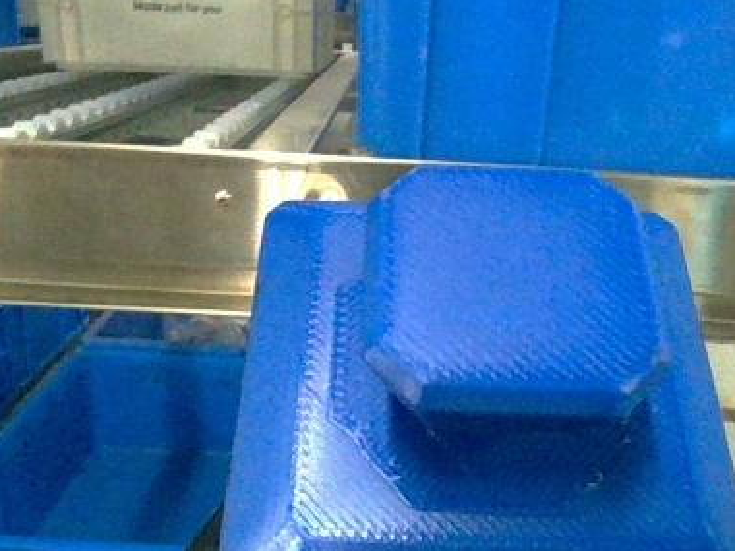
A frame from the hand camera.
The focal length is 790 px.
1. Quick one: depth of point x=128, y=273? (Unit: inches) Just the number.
18.6
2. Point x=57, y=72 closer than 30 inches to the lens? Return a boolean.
False
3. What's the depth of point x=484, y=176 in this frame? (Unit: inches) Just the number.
3.0
